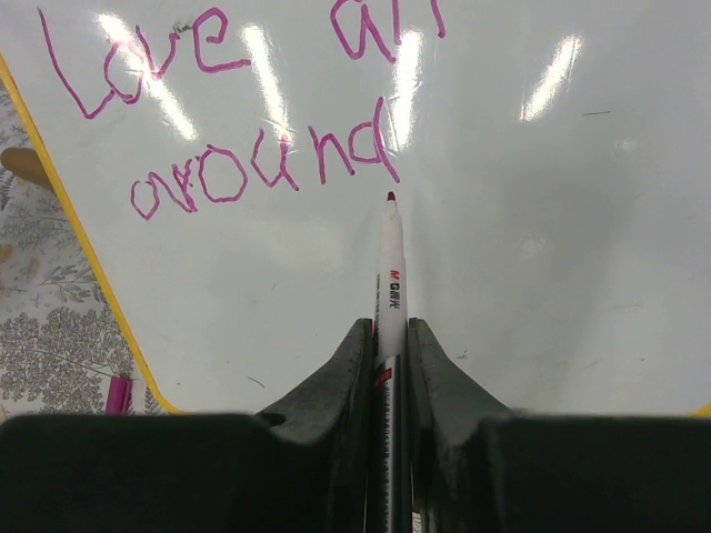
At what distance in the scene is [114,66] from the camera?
0.771ft

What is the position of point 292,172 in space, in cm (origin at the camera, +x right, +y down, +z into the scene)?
(-3.0, -4.5, 23.7)

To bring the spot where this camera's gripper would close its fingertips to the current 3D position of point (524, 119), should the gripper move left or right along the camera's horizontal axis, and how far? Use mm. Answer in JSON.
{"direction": "right", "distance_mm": 61}

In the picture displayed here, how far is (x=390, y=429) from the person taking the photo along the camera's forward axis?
4.17 inches

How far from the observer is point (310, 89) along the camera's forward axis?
8.54 inches

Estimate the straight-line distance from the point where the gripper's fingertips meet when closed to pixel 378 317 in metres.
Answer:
0.010

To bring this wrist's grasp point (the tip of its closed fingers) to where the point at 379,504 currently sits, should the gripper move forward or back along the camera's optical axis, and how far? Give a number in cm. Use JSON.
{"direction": "back", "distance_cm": 5.5}

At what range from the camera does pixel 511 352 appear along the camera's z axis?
0.256 metres

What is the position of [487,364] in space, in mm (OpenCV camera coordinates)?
(74, 55, 263)

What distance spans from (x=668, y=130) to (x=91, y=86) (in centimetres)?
26.5

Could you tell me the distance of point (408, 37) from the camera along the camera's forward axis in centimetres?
19.7

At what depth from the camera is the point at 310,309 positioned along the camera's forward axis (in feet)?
0.893

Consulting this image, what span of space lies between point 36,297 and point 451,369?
460mm

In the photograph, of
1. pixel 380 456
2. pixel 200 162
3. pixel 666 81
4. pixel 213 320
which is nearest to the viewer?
pixel 380 456

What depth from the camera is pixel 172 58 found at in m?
0.226

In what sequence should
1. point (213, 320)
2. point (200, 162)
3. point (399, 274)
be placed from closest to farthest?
point (399, 274)
point (200, 162)
point (213, 320)

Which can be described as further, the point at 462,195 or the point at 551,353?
the point at 551,353

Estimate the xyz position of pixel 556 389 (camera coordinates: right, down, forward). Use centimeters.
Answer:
(11.3, 6.9, 26.0)

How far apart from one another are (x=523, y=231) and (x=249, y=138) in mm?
138

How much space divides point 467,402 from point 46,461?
0.064 m

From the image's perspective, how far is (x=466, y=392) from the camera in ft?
0.288

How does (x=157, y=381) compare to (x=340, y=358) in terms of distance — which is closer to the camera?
(x=340, y=358)

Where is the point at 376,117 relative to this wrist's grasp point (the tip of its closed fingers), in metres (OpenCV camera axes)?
(-0.002, -0.087, 0.066)

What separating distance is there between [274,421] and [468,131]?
16.9 cm

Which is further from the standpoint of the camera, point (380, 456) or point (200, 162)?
point (200, 162)

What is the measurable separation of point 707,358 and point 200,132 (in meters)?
0.280

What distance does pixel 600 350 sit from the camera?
0.243m
